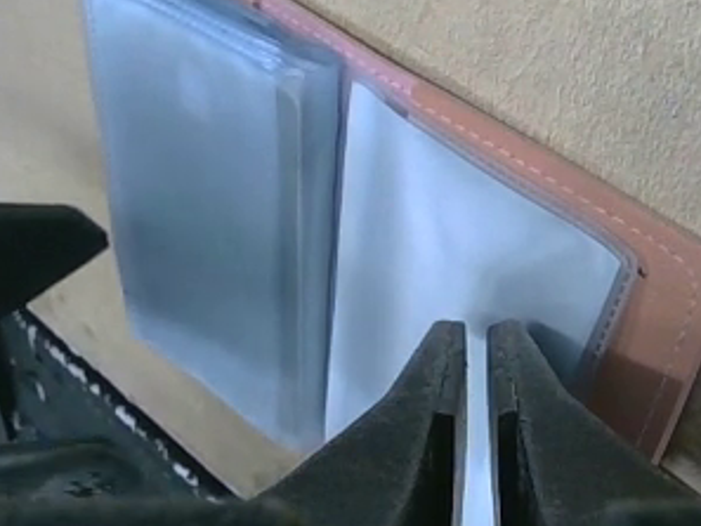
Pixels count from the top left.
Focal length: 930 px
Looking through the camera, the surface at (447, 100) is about 14.3 cm away.
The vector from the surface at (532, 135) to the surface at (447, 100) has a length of 1.6 cm.
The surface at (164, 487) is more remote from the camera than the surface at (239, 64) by 16.1 cm.
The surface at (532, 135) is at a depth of 13.4 cm.
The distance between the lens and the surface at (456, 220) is 14.8 cm.
